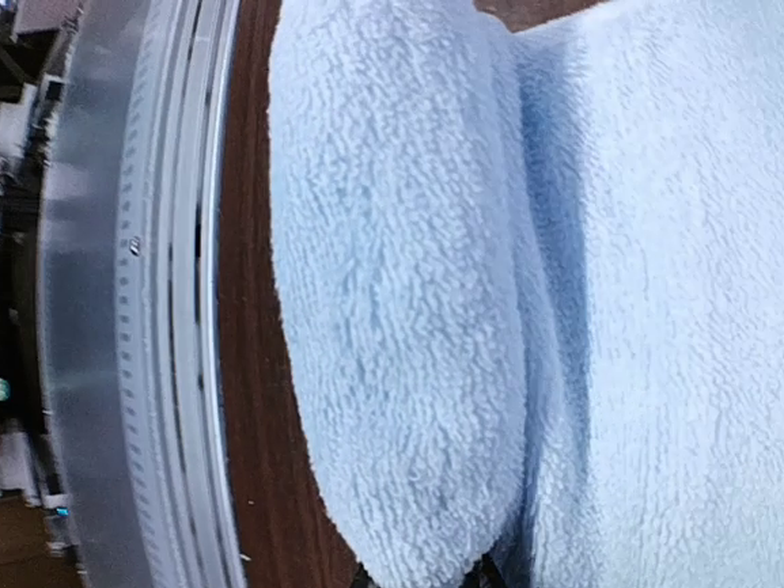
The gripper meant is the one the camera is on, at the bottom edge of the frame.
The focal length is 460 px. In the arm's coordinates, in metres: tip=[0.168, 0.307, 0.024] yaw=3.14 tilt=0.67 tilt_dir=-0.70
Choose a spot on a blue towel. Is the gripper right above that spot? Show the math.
Blue towel: at (561, 238)
Spot straight below the gripper: (445, 557)
Error right in the image ≈ 0.027 m
Error up in the image ≈ 0.070 m
Image right, in the arm's axes = (cos(yaw), sin(yaw)) = (cos(3.14), sin(3.14)) = (-1.000, 0.002)
Image up, in the arm's axes = (-sin(yaw), cos(yaw)) = (-0.002, -1.000)
Move = error right × image right + error up × image up = 0.027 × (-1.000, 0.002) + 0.070 × (-0.002, -1.000) = (-0.027, -0.070) m
New position = tip + move = (0.168, 0.307) + (-0.027, -0.070) = (0.141, 0.237) m
Distance to move = √((-0.027)² + (-0.070)²) = 0.075 m
Lined up (within 0.02 m)? 0.075 ≥ 0.02, so no
